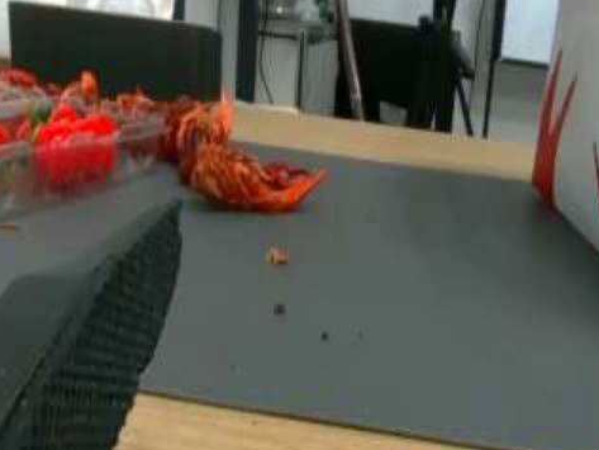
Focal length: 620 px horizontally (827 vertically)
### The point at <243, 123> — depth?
0.744 m.

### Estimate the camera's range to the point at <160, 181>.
It's roughly 0.460 m from the lens.

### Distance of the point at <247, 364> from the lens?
I'd estimate 0.236 m.

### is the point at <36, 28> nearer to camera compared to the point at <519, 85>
yes

